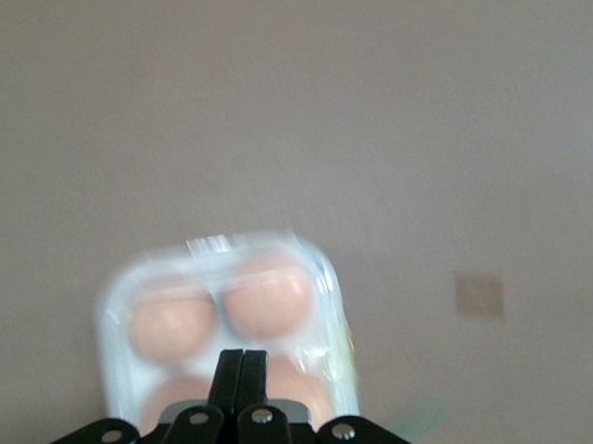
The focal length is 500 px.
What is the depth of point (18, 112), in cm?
26.5
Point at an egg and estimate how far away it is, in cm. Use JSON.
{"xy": [269, 294], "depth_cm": 23.0}
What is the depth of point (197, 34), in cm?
29.0
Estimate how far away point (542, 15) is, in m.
0.329
